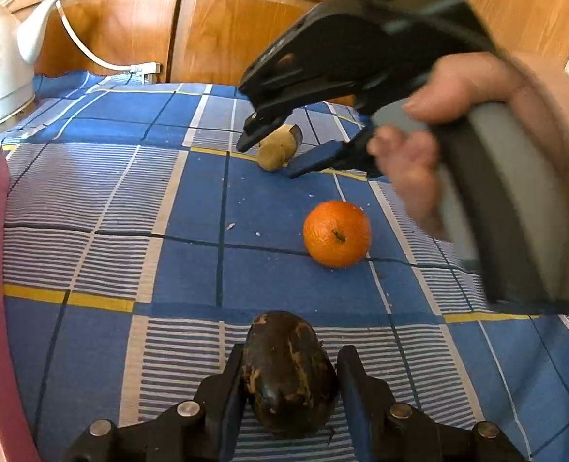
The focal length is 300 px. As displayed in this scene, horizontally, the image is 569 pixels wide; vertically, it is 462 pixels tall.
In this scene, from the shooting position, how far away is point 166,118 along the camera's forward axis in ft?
0.906

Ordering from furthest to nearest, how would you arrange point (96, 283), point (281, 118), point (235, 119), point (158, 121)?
point (235, 119) > point (158, 121) > point (281, 118) > point (96, 283)

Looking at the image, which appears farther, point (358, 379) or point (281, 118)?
point (281, 118)

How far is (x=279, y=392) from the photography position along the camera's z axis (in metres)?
0.081

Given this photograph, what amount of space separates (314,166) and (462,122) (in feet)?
0.464

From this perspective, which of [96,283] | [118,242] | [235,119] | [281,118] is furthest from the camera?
[235,119]

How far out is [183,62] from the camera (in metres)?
0.389

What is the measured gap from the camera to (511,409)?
0.120m

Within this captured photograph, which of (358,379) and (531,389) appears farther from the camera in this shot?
(531,389)

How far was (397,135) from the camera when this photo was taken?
4.26 inches

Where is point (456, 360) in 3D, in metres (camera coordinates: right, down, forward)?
(0.103, 0.074, 0.143)

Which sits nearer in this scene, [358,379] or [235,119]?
[358,379]

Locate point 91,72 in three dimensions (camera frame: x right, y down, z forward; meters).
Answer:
(-0.307, -0.271, 0.356)

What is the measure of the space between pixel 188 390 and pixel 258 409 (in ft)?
0.113

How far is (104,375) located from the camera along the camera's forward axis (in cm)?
9.4

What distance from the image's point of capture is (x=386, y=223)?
0.756 ft

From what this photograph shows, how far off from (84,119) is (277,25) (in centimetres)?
29.8

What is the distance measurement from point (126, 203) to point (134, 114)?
0.515 feet

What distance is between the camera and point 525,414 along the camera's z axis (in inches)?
4.64

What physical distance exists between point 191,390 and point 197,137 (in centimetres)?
22.3

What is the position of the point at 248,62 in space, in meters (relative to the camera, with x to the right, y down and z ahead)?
(-0.056, -0.265, 0.406)

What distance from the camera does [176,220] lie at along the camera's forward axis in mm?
173

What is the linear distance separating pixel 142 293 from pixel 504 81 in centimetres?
17.2
